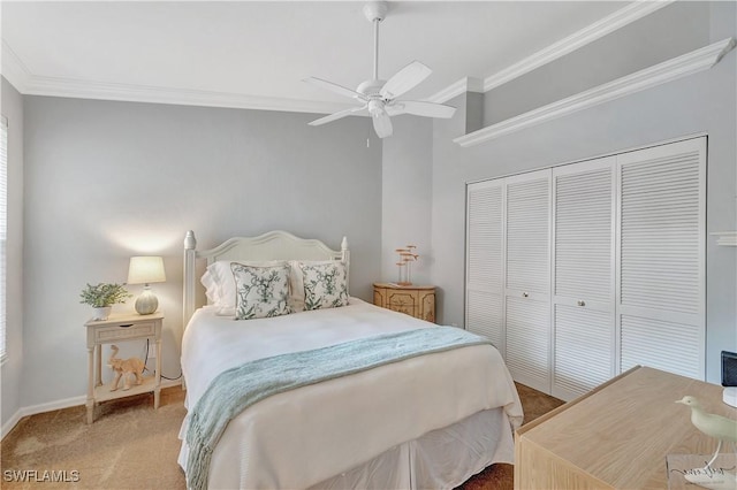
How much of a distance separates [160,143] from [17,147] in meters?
0.95

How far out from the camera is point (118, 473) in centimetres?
194

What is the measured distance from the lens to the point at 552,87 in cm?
281

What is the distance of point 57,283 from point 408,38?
133 inches

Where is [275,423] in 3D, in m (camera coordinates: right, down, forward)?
(-0.34, 0.66, 1.27)

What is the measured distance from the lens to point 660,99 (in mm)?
2115

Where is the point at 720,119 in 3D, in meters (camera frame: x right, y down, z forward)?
(1.94, -0.70, 1.88)

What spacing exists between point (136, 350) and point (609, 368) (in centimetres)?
378

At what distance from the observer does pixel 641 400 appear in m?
1.16

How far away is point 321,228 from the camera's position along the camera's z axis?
3.69m

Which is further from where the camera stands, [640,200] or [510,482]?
[640,200]

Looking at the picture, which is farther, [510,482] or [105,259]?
[105,259]

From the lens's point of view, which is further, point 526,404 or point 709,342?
point 526,404

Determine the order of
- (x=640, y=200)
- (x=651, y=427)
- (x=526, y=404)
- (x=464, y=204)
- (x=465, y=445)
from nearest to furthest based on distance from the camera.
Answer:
(x=651, y=427)
(x=465, y=445)
(x=640, y=200)
(x=526, y=404)
(x=464, y=204)

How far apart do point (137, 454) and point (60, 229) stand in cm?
193

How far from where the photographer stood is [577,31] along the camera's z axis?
2.47 meters

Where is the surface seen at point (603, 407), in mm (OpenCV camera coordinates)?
(766, 530, 1111)

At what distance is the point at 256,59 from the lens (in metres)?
2.67

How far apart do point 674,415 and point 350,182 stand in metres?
3.21

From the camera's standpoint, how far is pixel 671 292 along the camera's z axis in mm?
2080

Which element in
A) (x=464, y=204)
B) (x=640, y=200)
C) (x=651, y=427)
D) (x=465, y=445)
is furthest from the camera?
(x=464, y=204)

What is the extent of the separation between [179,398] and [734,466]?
130 inches

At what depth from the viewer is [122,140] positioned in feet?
9.77
